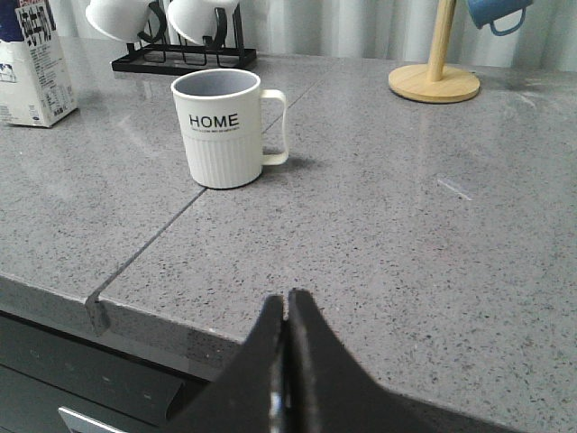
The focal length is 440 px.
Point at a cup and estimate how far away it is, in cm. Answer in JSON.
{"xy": [217, 101], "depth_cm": 38.5}
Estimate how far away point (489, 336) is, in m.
0.284
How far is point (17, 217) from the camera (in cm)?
41.4
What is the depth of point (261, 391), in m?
0.071
